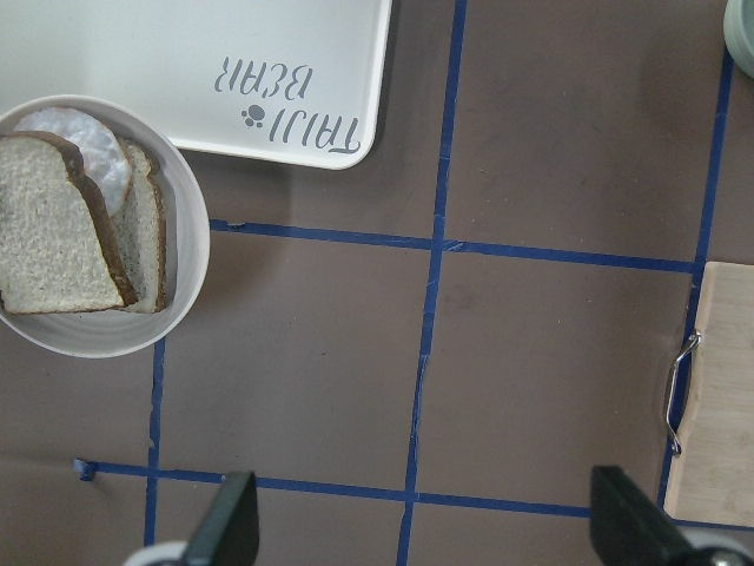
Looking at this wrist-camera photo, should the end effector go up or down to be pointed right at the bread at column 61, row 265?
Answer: Up
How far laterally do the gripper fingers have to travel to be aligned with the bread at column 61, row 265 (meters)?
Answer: Left 0.238 m
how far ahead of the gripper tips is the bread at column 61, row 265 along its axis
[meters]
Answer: 0.234 m
